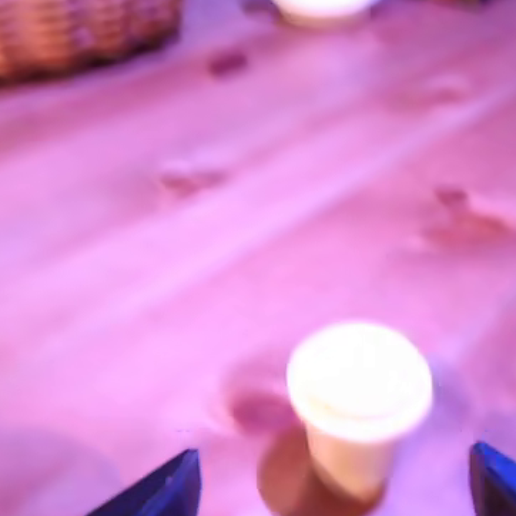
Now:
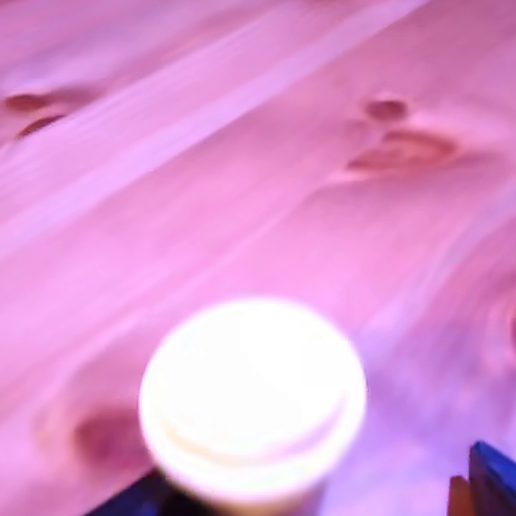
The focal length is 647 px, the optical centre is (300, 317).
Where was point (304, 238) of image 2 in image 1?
[388, 286]
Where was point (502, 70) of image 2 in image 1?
out of view
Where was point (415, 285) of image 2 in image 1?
[472, 324]
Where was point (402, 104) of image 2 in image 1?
[464, 192]
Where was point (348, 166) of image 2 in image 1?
[421, 235]
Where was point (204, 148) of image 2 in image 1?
[312, 218]
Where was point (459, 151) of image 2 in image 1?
[508, 229]
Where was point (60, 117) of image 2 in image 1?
[202, 191]
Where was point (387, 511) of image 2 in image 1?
[448, 471]
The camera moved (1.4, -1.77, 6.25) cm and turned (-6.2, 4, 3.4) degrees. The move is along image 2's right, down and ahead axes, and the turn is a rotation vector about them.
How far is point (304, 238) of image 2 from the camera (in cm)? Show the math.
Match in image 1: (388, 286)
Lens distortion: small
Corrected for the turn = (388, 286) rotated by (6.2, -4, -3.4) degrees = (339, 212)
Parallax in x = 339 - 304 = 35 px
Pixels from centre = 339 - 300 = 39 px
Depth = (focal length * move right - pixels from centre * move ahead) / parallax = (647 * 1.4 - 39 * 6.25) / 35 = (905.8 - 243.75) / 35 = 662.05 / 35 = 18.9 cm
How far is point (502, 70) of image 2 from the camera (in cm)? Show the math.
Match in image 1: out of view, so can't triangulate
Depth ≈ 24.8 cm
